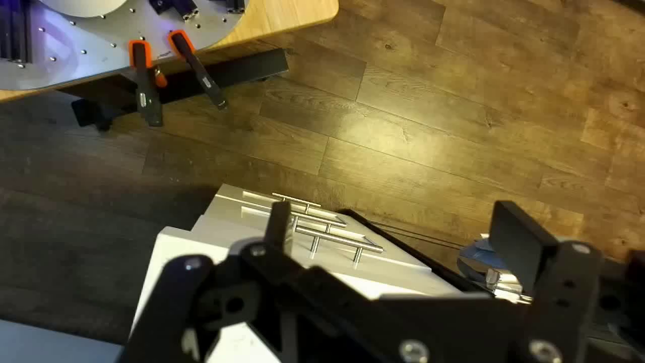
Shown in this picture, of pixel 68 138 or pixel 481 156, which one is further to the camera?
pixel 481 156

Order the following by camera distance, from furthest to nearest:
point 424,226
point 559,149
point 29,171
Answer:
point 559,149
point 424,226
point 29,171

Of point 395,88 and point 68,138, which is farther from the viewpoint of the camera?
point 395,88

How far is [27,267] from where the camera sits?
4.050ft

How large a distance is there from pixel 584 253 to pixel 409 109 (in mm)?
1421

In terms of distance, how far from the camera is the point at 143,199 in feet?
4.232

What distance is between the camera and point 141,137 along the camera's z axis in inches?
50.04

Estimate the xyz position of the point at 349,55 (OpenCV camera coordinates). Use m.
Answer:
(0.094, -0.481, 1.398)

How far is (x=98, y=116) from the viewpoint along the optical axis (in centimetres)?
118.0

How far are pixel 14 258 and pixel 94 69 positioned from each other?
1157 millimetres

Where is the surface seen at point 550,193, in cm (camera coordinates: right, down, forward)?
(100.1, 4.7, 164.0)

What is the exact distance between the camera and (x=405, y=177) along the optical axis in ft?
4.894

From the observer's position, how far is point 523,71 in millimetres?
1556

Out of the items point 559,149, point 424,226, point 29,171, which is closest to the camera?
point 29,171

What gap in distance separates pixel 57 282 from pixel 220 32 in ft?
4.029

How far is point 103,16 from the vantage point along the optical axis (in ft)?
1.417

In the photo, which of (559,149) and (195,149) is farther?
(559,149)

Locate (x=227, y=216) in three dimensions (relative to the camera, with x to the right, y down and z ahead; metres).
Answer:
(-0.165, 0.057, 0.629)

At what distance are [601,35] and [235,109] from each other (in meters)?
1.601

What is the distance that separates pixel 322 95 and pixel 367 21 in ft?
1.073

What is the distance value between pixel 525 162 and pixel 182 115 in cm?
140.7

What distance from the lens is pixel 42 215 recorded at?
1230mm

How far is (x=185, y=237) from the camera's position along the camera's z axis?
40.9 centimetres
